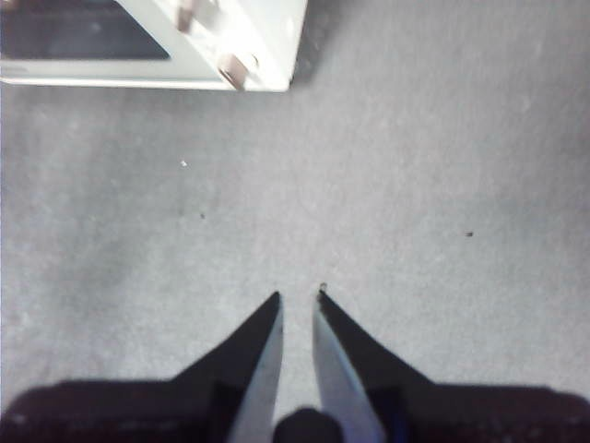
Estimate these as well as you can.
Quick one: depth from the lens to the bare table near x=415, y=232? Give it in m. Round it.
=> 0.36 m
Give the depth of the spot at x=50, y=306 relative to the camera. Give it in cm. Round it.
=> 44 cm
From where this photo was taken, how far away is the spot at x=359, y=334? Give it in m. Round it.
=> 0.10 m
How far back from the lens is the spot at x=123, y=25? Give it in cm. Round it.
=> 33 cm
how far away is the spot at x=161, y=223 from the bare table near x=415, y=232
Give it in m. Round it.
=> 0.25 m
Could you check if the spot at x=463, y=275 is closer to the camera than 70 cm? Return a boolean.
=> true
